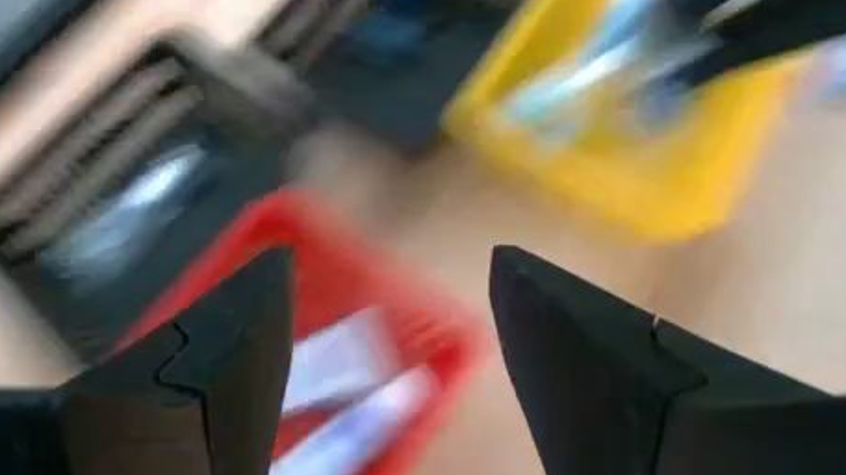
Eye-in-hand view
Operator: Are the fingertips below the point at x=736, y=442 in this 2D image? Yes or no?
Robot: no
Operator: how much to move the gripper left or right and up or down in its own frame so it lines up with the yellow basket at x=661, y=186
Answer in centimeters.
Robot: right: 15.3 centimetres; down: 5.5 centimetres
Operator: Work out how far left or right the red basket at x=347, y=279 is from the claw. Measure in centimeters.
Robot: left: 0.8 centimetres
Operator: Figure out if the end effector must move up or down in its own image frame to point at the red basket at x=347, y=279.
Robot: down
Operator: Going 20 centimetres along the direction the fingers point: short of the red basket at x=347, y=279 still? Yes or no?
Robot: no
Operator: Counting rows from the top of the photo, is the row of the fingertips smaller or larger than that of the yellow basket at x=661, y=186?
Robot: larger
